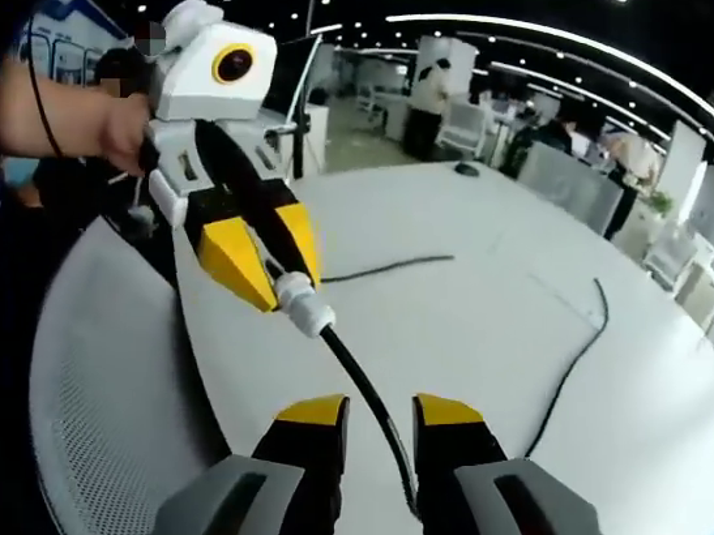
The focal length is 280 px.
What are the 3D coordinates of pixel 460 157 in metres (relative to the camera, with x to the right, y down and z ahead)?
(1.233, -1.332, 2.978)

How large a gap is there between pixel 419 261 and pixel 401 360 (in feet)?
0.680

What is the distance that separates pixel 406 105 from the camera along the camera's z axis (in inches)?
138.33

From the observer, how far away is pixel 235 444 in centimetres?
21.3

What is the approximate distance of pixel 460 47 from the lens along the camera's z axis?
12.303ft

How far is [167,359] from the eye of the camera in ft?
0.876

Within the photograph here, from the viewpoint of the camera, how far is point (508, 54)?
11.648ft

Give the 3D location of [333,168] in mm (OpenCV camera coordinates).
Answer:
(-254, -1039, 2783)

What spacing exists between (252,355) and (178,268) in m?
0.222

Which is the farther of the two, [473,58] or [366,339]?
[473,58]

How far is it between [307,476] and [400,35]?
632.9 cm

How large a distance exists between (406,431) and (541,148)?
118.9 centimetres

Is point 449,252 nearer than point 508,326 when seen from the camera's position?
No

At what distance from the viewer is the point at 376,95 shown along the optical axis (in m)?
4.214

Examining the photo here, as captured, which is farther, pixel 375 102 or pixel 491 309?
pixel 375 102

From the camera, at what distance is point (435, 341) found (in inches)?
13.56

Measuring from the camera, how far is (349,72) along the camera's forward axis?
4406mm
